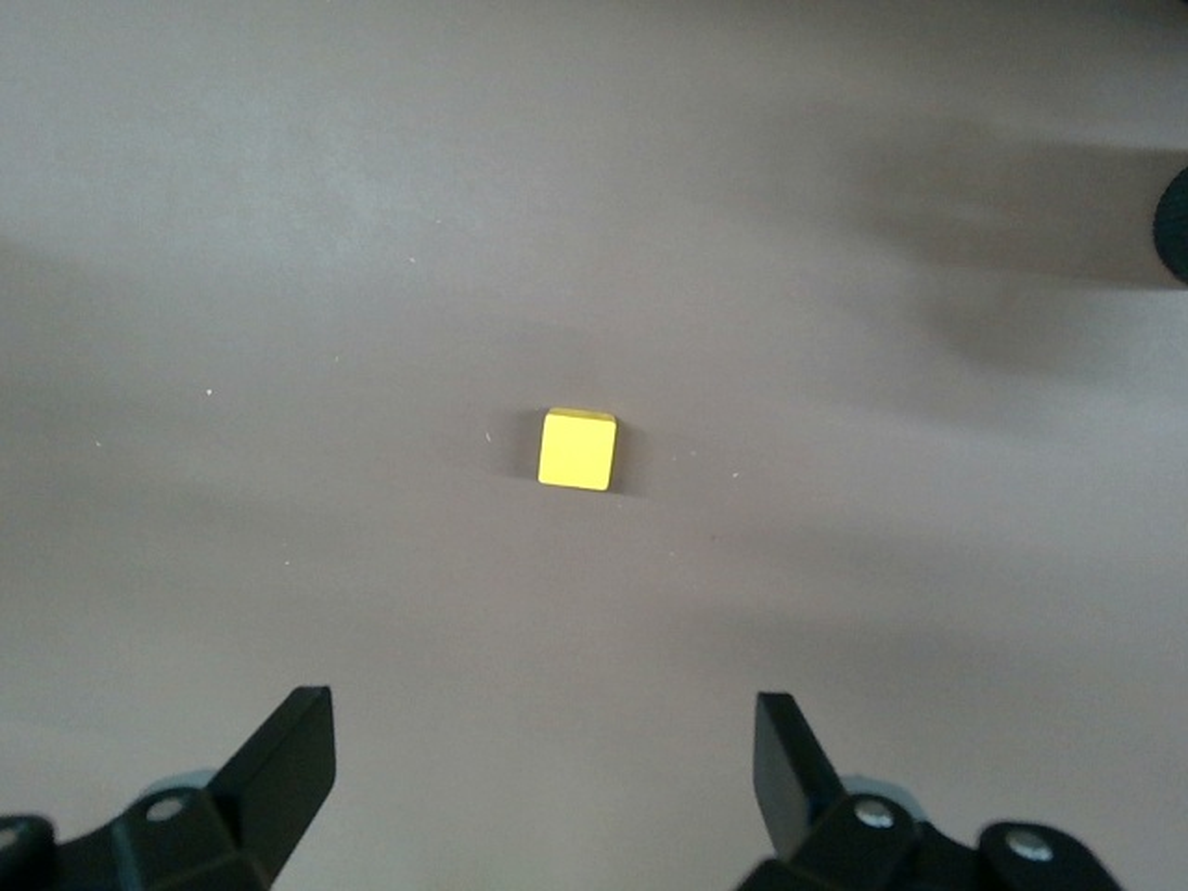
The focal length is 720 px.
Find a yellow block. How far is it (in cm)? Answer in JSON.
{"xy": [580, 437], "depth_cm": 50.9}
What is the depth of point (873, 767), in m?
0.589
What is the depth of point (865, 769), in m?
0.590
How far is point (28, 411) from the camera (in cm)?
56.7
